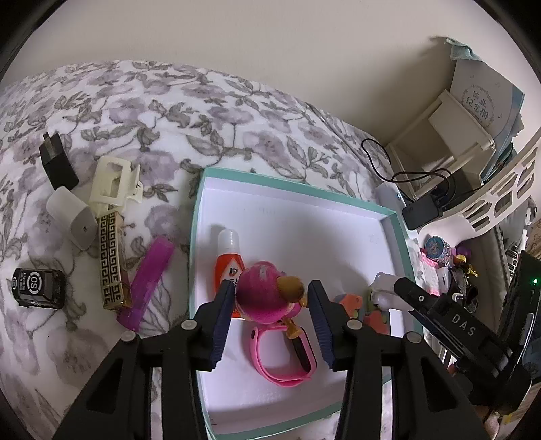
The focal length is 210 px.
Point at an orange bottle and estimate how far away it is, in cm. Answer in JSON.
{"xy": [230, 265], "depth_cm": 15.9}
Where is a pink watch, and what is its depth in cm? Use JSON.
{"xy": [305, 353], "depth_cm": 15.3}
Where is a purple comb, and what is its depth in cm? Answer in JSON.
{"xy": [151, 269], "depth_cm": 14.4}
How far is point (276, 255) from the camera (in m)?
0.203
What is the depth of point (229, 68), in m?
0.323
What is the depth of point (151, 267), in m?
0.145
